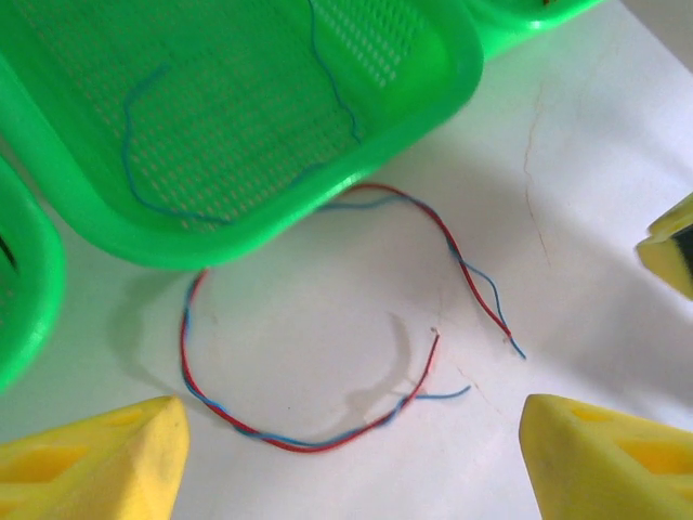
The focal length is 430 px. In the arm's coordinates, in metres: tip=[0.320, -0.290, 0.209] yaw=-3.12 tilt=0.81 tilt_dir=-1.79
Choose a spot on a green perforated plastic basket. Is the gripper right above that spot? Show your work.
Green perforated plastic basket: at (33, 270)
Going straight down, the gripper lands at: (281, 412)
Offset right in the image ≈ -0.114 m
Offset up in the image ≈ 0.056 m
Image right, in the arm's axes = (cos(yaw), sin(yaw)) = (cos(-3.12), sin(-3.12)) = (-1.000, -0.022)
Image up, in the arm's axes = (-sin(yaw), cos(yaw)) = (0.022, -1.000)
Move = offset right * image right + offset up * image up = -0.114 * (-1.000, -0.022) + 0.056 * (0.022, -1.000) = (0.115, -0.053) m
Goal = tip + move = (0.320, -0.290) + (0.115, -0.053) = (0.435, -0.343) m
Distance to move = sqrt(0.115^2 + (-0.053)^2) = 0.127 m
Lined up (within 0.02 m)? 0.127 >= 0.02, so no
